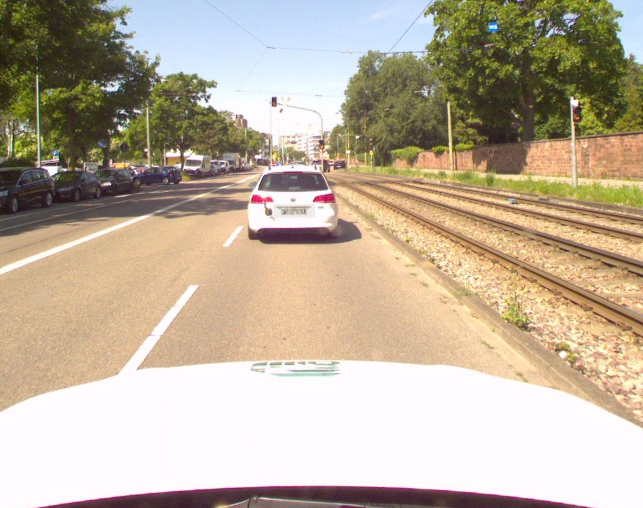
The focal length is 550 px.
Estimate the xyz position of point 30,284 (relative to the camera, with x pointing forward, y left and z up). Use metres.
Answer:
(6.94, 3.73, -0.37)

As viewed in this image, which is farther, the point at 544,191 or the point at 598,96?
the point at 598,96

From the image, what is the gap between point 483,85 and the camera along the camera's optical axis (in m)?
31.2

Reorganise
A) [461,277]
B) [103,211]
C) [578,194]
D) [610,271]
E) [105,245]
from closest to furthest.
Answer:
[461,277] < [610,271] < [105,245] < [578,194] < [103,211]

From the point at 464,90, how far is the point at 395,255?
28.1 meters

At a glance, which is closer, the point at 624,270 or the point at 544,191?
the point at 624,270

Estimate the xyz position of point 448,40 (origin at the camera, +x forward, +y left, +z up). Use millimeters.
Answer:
(31881, -7647, 12730)

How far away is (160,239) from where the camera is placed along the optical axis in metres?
10.8

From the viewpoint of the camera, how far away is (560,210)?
51.2ft

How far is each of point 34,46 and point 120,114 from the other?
1283cm

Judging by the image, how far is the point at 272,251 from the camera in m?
9.28

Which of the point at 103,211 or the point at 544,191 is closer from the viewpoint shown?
the point at 103,211

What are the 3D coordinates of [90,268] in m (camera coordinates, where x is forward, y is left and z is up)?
(7.93, 3.39, -0.19)

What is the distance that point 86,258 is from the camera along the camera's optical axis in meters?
8.78

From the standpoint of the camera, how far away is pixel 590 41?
30.9 metres

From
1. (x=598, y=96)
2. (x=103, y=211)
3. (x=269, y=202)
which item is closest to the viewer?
(x=269, y=202)

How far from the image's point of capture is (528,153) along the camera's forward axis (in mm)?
33954

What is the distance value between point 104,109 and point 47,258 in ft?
81.3

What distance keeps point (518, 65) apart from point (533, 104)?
10.5ft

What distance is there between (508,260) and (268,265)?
344 cm

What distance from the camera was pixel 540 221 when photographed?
13.2 m

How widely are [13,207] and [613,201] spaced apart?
62.5 feet

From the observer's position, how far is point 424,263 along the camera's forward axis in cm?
779
